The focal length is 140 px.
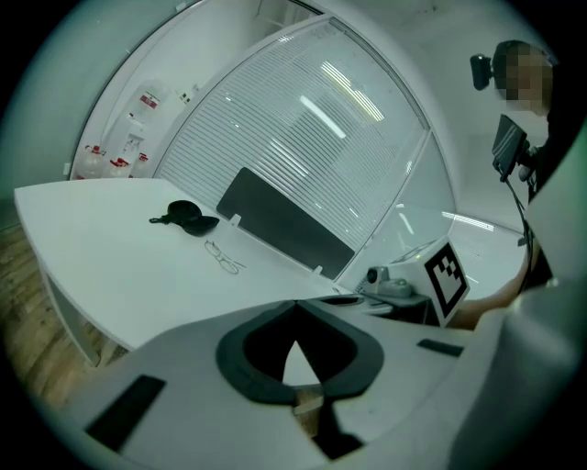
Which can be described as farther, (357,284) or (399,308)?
(357,284)

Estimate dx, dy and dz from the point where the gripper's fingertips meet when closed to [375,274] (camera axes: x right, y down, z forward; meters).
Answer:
(0.085, -0.009, 0.031)

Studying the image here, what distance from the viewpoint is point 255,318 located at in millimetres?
71

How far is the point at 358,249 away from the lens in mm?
851

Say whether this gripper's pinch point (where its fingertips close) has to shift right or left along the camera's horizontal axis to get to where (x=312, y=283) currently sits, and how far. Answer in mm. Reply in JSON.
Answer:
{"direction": "right", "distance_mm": 80}

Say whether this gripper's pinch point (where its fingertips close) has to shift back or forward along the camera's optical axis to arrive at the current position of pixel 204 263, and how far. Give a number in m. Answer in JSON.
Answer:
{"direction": "forward", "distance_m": 0.167}

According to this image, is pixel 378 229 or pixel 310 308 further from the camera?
pixel 378 229

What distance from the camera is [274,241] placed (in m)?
0.664

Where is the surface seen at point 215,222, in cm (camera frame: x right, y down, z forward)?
(-25.8, -4.1, 41.8)

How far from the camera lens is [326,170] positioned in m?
0.649

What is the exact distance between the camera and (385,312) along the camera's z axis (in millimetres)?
84

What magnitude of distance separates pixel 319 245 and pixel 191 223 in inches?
23.20

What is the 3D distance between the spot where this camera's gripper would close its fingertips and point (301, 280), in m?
0.495

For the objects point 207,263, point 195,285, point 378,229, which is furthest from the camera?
point 378,229

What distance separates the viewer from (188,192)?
1.714 ft

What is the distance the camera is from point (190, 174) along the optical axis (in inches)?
19.77

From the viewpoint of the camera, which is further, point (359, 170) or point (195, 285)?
point (359, 170)

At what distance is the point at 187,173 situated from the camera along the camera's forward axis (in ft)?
1.633

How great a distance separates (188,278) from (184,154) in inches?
22.92

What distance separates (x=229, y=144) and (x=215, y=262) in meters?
0.514

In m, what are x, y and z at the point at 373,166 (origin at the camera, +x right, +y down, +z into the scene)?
(0.478, -0.409, 0.709)

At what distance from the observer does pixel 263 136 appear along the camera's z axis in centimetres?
53.4

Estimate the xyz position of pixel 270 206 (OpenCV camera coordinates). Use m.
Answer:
(-0.105, -0.129, 0.604)

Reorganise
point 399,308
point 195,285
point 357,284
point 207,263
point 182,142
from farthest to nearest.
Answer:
point 357,284
point 182,142
point 207,263
point 195,285
point 399,308

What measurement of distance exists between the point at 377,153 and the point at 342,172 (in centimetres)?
29.4

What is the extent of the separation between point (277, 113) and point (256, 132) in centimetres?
13.9

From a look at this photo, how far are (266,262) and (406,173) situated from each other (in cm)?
110.8
